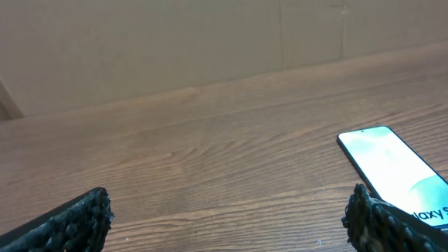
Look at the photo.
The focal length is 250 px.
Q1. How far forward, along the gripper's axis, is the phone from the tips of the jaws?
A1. 14.9cm

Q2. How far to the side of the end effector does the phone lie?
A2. 19.0cm to the right

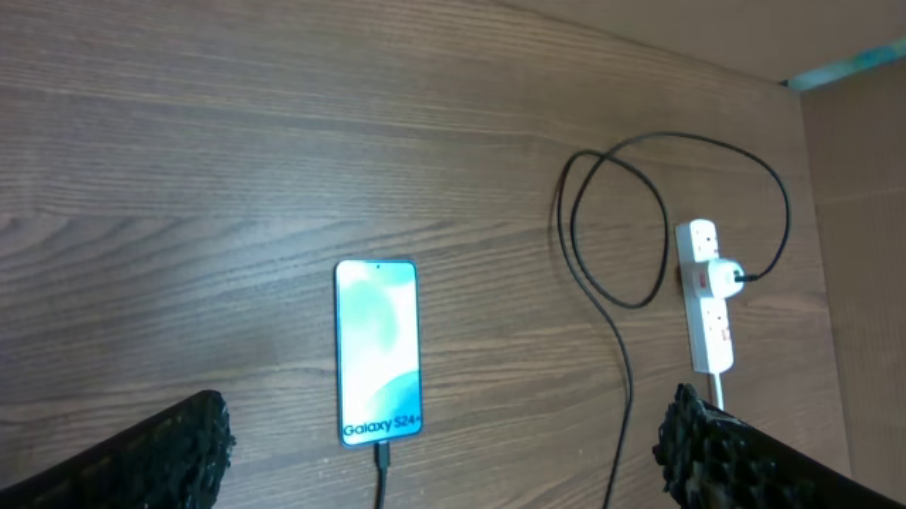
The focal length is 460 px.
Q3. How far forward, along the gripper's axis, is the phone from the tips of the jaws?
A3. 25.5cm

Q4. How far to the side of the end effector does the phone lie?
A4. 6.7cm to the left

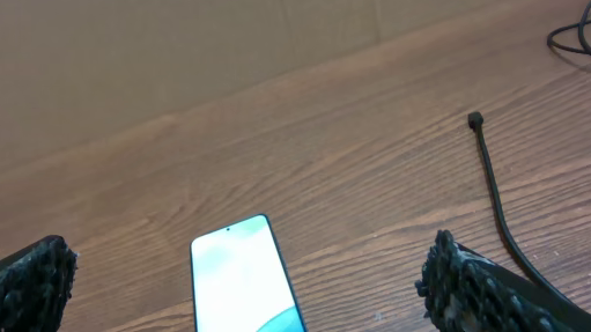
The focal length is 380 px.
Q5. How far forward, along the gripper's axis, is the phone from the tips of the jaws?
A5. 13.4cm

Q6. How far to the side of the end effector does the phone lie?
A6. 0.9cm to the left

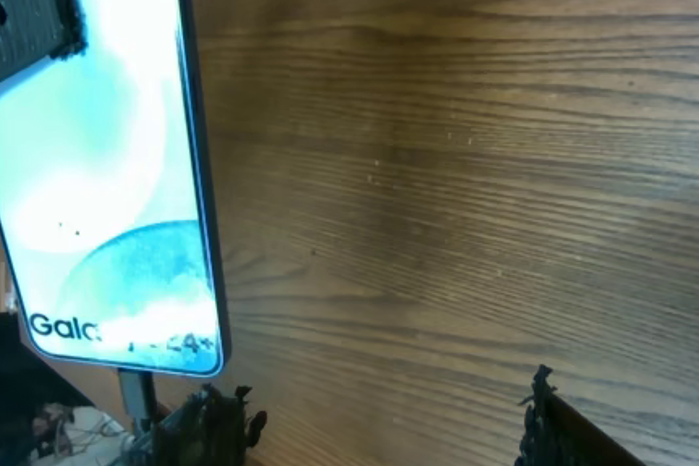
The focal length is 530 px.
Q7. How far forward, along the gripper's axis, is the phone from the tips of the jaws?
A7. 7.7cm

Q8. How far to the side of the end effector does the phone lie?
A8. 8.7cm to the left

